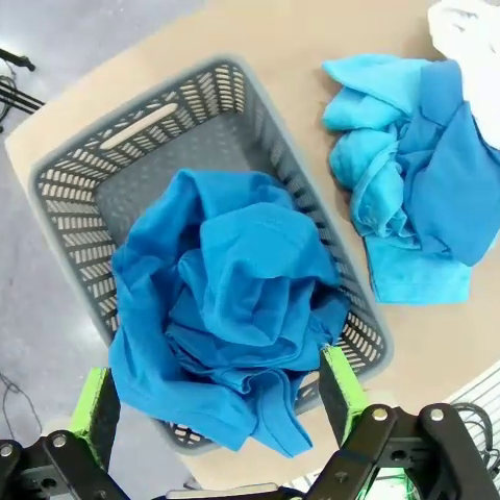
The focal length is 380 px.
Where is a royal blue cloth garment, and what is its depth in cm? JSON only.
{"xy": [225, 302], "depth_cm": 26.2}
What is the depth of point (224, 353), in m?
0.341
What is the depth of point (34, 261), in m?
1.379
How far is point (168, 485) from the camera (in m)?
1.418
